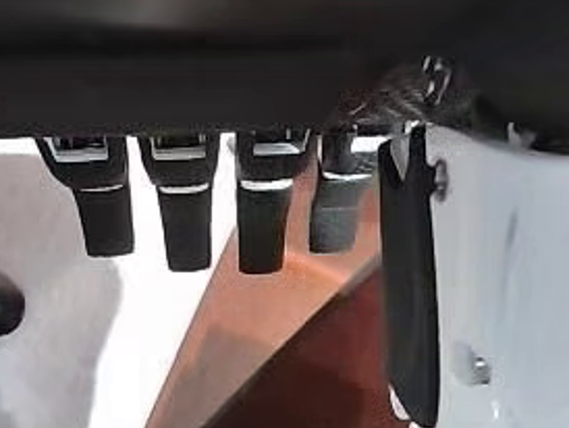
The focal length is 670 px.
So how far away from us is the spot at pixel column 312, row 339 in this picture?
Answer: around 39.7 cm
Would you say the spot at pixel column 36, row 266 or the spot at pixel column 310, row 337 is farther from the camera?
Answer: the spot at pixel column 36, row 266
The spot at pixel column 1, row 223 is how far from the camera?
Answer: around 53.4 cm
